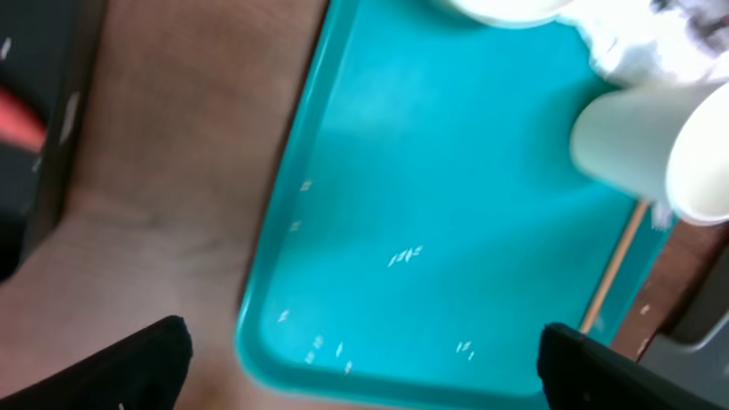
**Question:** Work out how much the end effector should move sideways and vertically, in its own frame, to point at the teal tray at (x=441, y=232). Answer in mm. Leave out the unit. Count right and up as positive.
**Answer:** [54, -61]

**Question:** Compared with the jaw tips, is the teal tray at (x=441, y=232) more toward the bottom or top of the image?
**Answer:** top

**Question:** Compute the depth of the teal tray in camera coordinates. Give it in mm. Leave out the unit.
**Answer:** 264

